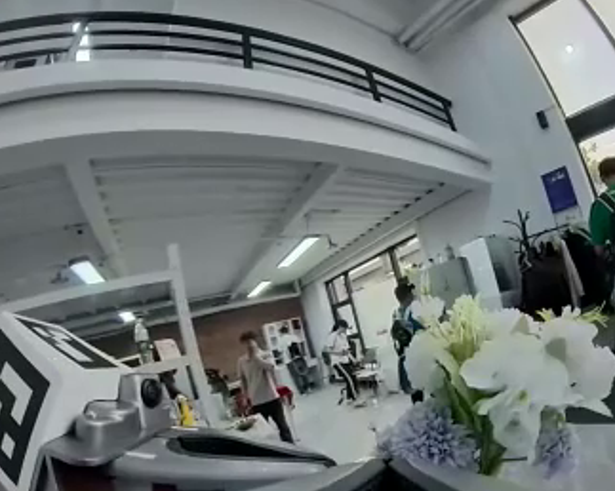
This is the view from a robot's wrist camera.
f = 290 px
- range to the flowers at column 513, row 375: 0.12 m
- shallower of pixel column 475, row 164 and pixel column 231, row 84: pixel column 231, row 84
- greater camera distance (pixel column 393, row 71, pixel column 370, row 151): pixel column 393, row 71
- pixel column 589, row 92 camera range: 2.13 m
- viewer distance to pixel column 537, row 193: 2.54 m
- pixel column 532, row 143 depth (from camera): 2.61 m
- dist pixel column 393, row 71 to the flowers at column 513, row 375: 4.17 m
